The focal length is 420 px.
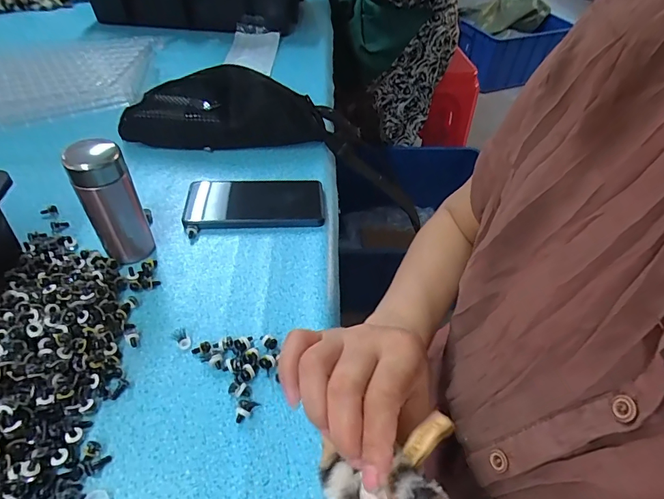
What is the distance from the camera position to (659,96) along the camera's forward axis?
0.701ft

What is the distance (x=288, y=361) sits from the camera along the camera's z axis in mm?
248

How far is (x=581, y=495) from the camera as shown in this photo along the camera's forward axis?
211 mm

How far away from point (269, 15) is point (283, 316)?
2.670 feet

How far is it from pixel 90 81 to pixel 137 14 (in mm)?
357

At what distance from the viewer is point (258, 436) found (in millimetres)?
337

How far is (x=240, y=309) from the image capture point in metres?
0.421

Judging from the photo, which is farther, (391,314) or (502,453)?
(391,314)

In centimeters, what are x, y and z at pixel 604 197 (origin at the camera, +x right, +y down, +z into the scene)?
(15.5, -2.9, 23.7)

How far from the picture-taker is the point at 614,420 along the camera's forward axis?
8.28 inches

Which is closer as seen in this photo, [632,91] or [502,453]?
[632,91]

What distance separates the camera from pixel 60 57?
62.5cm

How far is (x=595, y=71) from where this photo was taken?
0.236 m

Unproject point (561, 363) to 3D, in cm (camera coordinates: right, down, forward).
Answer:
(13.1, 6.5, 23.9)

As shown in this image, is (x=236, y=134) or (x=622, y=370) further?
(x=236, y=134)

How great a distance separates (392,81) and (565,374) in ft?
4.381

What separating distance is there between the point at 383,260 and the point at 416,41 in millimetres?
711

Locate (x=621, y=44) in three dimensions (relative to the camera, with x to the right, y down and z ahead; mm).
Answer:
(155, -110, 224)

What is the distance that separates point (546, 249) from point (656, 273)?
7.4cm

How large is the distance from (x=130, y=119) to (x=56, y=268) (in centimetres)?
24.6

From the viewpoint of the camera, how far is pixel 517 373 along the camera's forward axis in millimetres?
263

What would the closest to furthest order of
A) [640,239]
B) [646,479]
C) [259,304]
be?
[646,479], [640,239], [259,304]

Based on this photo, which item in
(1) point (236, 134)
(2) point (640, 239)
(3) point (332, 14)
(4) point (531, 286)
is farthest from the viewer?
(3) point (332, 14)
